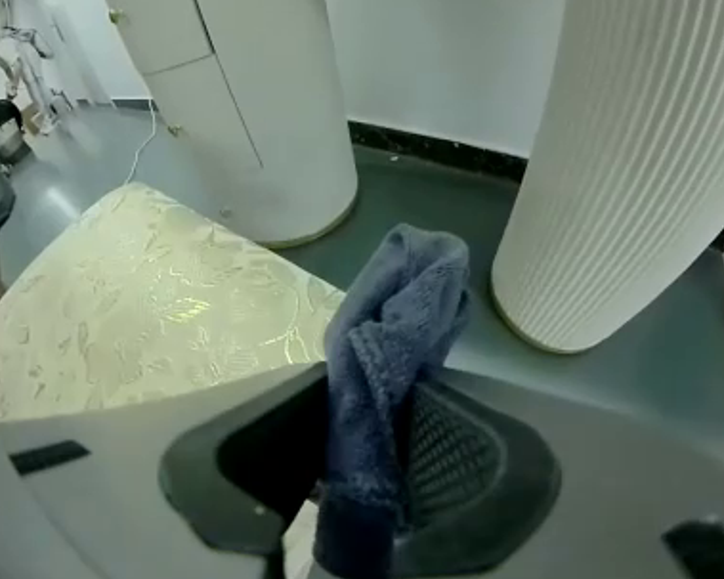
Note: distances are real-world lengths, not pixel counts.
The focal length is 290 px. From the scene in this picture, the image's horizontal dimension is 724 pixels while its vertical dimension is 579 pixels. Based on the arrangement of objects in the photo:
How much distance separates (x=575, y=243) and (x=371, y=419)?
353 millimetres

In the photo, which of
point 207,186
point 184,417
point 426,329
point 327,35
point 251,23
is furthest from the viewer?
point 207,186

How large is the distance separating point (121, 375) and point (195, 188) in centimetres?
104.0

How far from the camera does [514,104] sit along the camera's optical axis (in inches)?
22.32

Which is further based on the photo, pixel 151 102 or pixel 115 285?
pixel 151 102

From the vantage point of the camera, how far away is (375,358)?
97 millimetres

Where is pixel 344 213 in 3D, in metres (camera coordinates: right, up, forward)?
(-0.046, 0.199, 0.740)

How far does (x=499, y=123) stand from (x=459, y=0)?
0.322 meters

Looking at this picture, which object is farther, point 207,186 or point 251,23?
point 207,186

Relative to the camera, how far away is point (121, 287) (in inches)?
6.36

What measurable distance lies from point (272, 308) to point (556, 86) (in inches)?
15.21

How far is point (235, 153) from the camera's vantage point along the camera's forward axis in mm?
472

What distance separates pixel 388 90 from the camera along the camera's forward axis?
705 mm

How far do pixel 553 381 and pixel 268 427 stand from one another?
58.9 centimetres

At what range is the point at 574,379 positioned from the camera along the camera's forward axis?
492 mm

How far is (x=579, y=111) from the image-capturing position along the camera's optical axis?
22.1 centimetres

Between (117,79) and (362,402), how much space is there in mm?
2732

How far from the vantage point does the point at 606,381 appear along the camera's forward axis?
18.77 inches

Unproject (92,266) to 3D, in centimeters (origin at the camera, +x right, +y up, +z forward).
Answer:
(-20.5, 0.7, 17.6)

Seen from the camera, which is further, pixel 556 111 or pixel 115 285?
pixel 556 111

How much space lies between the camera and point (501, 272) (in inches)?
20.63

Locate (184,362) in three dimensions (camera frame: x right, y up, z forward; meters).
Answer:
(-0.087, -0.039, 0.133)

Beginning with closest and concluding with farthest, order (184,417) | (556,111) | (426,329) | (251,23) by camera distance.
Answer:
(184,417) < (426,329) < (556,111) < (251,23)
